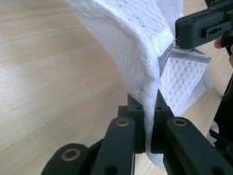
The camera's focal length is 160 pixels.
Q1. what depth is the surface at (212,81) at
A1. approx. 35.7cm

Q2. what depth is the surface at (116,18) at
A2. approx. 8.4cm

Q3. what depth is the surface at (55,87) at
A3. approx. 12.1cm

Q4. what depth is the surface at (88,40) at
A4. approx. 15.0cm

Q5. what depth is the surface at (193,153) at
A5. approx. 5.1cm

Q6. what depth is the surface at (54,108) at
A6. approx. 11.8cm

